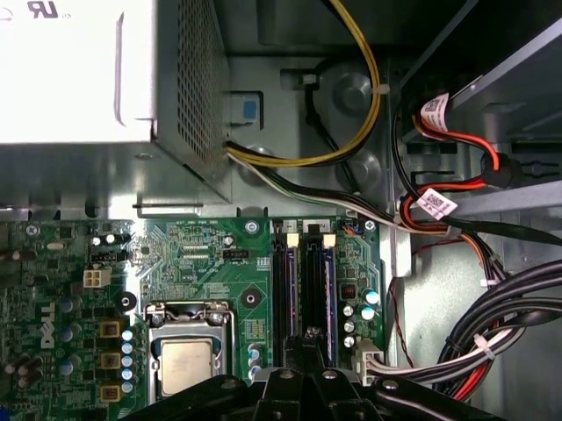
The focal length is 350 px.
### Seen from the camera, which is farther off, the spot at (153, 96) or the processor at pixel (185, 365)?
the processor at pixel (185, 365)

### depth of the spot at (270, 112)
23.1cm

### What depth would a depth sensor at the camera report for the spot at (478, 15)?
14.3cm

